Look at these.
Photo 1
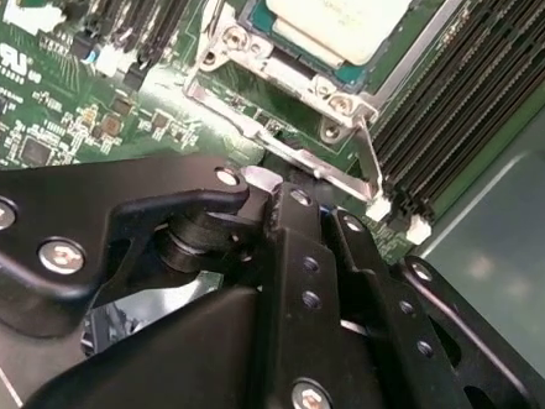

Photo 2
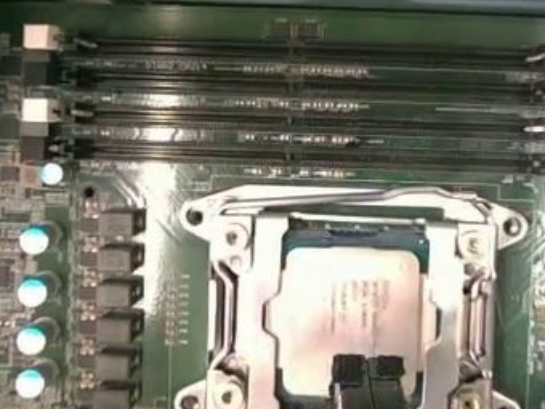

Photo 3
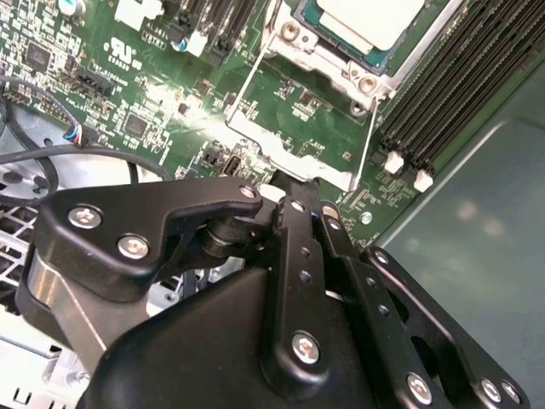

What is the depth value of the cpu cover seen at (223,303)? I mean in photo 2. About 19.1 cm from the camera.
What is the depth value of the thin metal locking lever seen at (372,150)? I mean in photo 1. Estimated at 18.9 cm.
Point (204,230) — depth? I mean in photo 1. About 11.1 cm from the camera.
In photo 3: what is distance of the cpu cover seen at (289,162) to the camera 15.7 cm.
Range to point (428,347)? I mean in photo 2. The camera is 18.4 cm from point (428,347).
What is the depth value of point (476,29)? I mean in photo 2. Looks like 17.9 cm.
